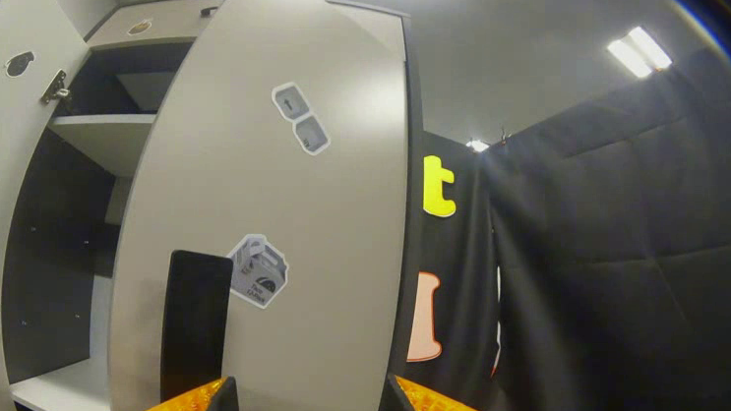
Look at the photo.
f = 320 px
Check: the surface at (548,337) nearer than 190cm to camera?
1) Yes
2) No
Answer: 1
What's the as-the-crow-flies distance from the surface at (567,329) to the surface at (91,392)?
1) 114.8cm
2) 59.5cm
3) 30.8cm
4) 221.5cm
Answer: 1
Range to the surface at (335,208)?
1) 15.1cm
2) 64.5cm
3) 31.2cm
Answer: 3
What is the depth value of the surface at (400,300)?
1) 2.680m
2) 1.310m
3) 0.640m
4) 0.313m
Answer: 4
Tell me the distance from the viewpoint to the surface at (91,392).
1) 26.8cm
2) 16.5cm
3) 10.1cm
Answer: 1
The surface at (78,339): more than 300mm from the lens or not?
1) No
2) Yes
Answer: 2
